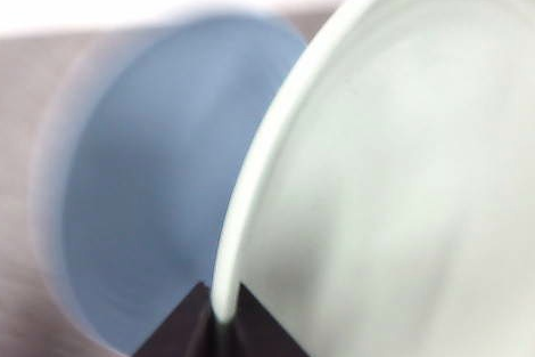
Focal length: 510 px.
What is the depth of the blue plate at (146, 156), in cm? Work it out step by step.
Physical size: about 17.1 cm
Edge pixels: (81, 327), (205, 18)
Size in the image = sqrt((205 - 81)^2 + (327 - 18)^2) = 333 px
Depth = focal length * physical size / size in the image = 510 * 17.1 / 333 = 26.2 cm
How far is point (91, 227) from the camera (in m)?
0.264
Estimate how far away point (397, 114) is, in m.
0.149
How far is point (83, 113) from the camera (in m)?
0.242
